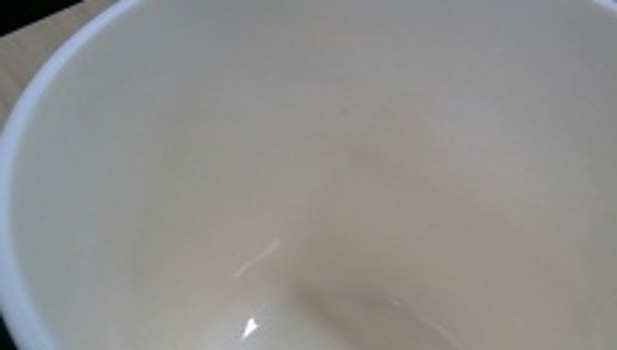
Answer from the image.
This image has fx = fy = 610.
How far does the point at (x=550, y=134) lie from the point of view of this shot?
Measured from the camera, the point at (x=550, y=134) is 3.9 inches away.
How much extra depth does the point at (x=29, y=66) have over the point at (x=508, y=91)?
The point at (x=29, y=66) is more remote from the camera than the point at (x=508, y=91) by 12.6 inches.
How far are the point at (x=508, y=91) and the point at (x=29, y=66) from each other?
The point at (x=508, y=91) and the point at (x=29, y=66) are 15.7 inches apart.
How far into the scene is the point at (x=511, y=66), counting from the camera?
From the viewpoint of this photo, the point at (x=511, y=66) is 3.9 inches away.
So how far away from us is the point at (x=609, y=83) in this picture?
The z-distance from the camera to the point at (x=609, y=83) is 3.6 inches.
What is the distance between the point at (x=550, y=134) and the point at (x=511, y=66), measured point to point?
The point at (x=511, y=66) lies at a distance from the point at (x=550, y=134) of about 0.5 inches.
